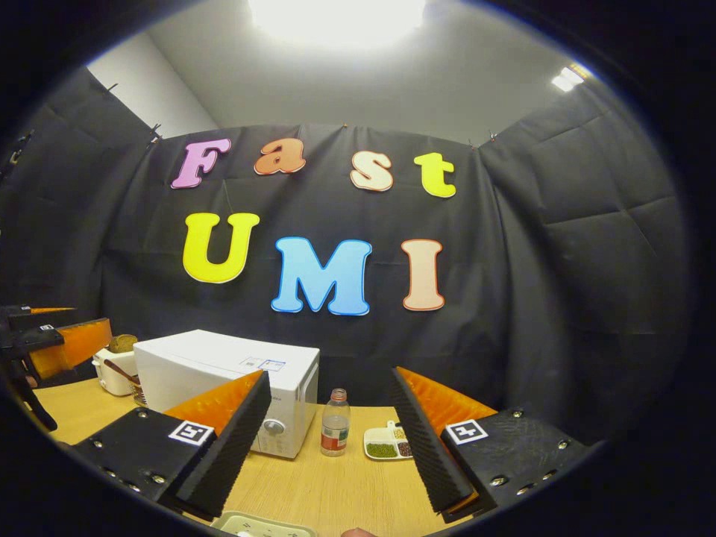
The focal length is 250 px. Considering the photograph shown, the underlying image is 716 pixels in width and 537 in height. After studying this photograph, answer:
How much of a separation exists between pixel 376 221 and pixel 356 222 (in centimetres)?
7.7

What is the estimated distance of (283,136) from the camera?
95.2cm

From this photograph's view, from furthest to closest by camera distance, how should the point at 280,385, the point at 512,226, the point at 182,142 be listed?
the point at 182,142, the point at 512,226, the point at 280,385

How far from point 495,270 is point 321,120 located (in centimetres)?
233.1

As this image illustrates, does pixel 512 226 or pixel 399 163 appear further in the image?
pixel 399 163

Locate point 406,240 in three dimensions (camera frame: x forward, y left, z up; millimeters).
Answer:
(887, -182, 119)

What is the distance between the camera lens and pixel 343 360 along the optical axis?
0.80 metres

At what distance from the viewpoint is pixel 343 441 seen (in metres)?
0.38

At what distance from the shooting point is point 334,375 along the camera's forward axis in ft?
2.58

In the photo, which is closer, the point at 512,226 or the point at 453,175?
the point at 512,226

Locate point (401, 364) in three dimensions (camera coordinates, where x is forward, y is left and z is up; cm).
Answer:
(80.1, -16.7, -39.0)

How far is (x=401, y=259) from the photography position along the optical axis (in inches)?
34.33

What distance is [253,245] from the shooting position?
0.85 meters

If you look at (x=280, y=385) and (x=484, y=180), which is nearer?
(x=280, y=385)

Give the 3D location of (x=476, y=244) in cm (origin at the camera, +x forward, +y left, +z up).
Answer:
(88.3, -47.8, 11.1)

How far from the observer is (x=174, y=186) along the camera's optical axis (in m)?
0.86

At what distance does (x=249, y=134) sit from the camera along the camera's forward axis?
37.21 inches

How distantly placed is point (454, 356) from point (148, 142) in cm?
212.0

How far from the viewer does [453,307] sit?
0.85m

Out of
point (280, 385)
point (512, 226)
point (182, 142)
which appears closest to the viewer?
point (280, 385)

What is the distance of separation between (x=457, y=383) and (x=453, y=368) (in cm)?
7.7

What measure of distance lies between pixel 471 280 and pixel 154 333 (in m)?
1.35

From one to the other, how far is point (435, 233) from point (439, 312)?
0.34m
